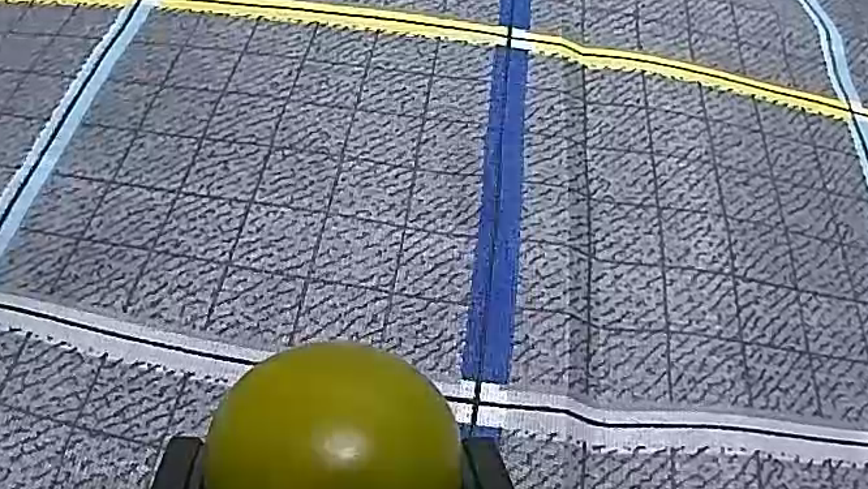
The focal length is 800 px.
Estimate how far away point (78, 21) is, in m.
0.215
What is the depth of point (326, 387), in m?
0.102
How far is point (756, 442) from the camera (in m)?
0.129
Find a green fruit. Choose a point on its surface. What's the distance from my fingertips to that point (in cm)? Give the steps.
Where the fingertips would meet: pixel (330, 478), depth ≈ 12.9 cm
Green fruit: pixel (335, 453), depth ≈ 9.6 cm
Forward = object depth − fingertip depth = 9.6 − 12.9 = -3.3 cm
Right of the fingertips ≈ 0.0 cm
Down from the fingertips ≈ -1.3 cm
Total distance = √(forward² + right² + down²) = √((-3.3)² + 0.0² + (-1.3)²) = 3.5 cm
